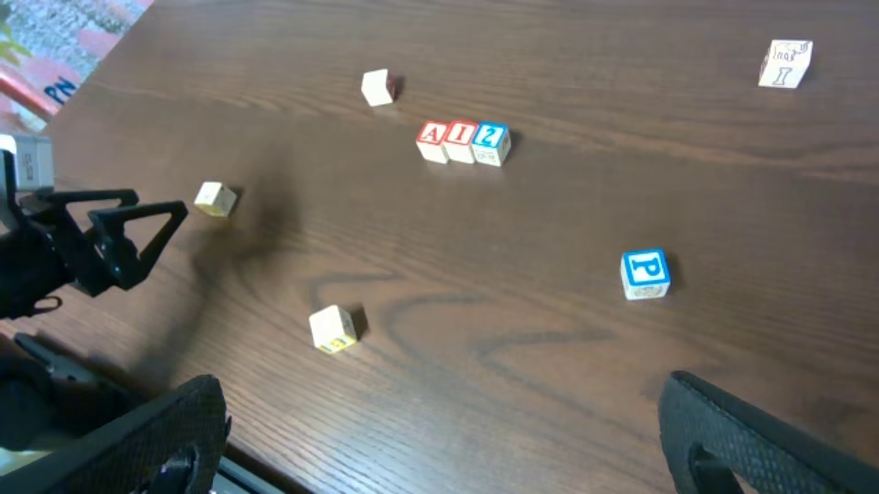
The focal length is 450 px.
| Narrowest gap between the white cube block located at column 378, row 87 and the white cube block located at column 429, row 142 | 9.0 centimetres |
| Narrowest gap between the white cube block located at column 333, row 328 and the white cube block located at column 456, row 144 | 19.3 centimetres |
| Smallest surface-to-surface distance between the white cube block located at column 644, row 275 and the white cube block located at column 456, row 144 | 18.5 centimetres |
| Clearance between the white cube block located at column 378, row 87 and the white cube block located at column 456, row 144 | 11.3 centimetres |
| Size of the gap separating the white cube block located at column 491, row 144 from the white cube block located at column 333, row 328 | 20.2 centimetres |
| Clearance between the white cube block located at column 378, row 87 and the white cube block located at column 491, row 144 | 14.3 centimetres |
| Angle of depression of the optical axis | 58 deg |
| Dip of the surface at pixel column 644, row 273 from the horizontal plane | 0 deg |
